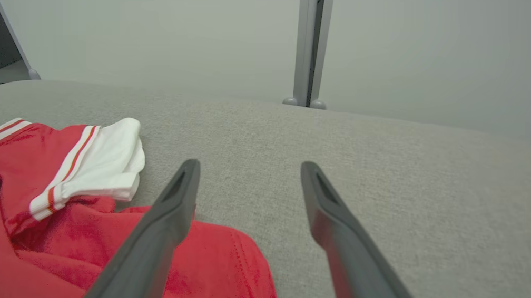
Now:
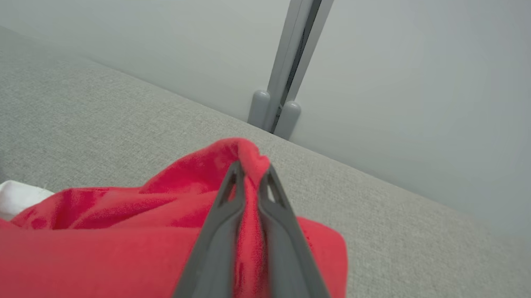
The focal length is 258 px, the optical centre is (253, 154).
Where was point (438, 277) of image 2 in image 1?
[521, 158]
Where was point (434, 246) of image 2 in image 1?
[510, 143]
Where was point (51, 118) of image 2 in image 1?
[188, 109]
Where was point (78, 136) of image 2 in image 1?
[210, 114]
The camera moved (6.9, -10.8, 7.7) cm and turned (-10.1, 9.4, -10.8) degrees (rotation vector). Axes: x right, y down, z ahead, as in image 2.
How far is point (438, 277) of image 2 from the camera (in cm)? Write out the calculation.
Same point in image 1: (521, 158)
Lens distortion: too large to triangulate
Depth by eye ≈ 22.6 cm
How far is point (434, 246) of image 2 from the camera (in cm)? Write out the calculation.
Same point in image 1: (510, 143)
Lens distortion: too large to triangulate
Depth by eye ≈ 25.1 cm
